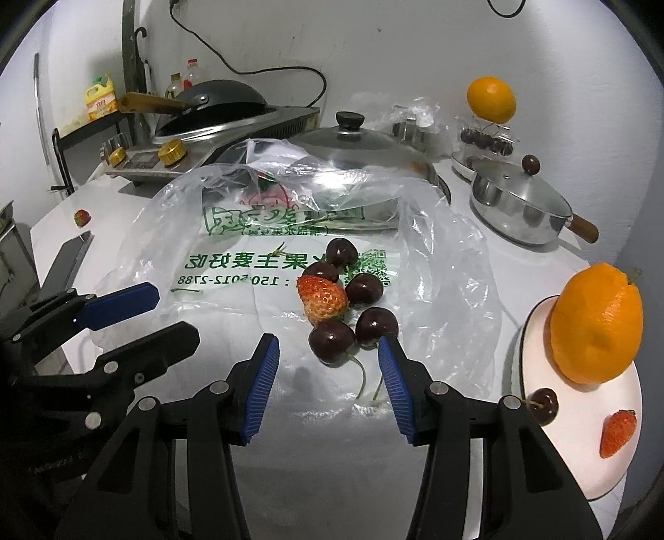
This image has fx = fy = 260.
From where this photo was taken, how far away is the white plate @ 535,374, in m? The white plate @ 535,374 has a depth from the camera of 0.134 m.
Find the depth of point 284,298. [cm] Looking through the camera, point 284,298 is about 20.4 cm away.
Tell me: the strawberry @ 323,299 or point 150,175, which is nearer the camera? From the camera's viewpoint, the closer of the strawberry @ 323,299 and point 150,175 is the strawberry @ 323,299.
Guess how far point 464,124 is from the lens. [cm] The camera sees point 464,124 at a depth of 36.3 cm.
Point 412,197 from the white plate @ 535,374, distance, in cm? Point 412,197 and the white plate @ 535,374 are 17.5 cm apart.
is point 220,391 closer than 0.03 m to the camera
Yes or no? no
